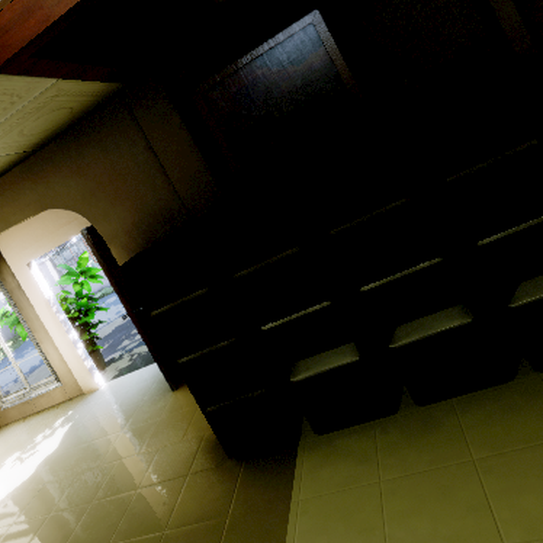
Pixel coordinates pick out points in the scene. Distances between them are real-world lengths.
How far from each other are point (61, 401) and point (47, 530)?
331 cm

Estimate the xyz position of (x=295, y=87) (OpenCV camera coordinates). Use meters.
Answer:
(0.14, -1.21, 2.97)

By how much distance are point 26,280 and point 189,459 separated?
3929 millimetres

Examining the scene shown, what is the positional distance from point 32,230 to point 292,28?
15.7ft

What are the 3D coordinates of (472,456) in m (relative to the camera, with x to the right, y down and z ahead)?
(1.01, 0.93, 2.77)

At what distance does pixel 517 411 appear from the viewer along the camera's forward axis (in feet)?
9.54

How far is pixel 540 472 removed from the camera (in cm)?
252

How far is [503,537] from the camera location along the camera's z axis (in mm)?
2315

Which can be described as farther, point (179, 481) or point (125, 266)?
point (179, 481)

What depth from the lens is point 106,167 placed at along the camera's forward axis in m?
3.39

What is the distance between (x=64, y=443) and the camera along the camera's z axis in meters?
5.49

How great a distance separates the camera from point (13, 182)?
11.6 ft

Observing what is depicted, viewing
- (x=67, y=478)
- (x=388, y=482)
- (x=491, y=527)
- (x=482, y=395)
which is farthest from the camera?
(x=67, y=478)

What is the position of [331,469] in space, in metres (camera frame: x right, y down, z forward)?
(0.33, 1.19, 3.14)

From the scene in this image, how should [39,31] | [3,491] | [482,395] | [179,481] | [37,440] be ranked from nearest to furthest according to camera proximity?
[39,31] < [482,395] < [179,481] < [3,491] < [37,440]

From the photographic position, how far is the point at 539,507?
93.3 inches

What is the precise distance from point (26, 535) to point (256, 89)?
4.16 m

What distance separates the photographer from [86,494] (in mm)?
4207

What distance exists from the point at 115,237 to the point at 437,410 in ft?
8.34

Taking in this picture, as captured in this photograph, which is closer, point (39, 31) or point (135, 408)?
point (39, 31)

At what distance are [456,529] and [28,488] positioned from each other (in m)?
4.30

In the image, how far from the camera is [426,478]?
2768 mm

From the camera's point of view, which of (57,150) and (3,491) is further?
(3,491)
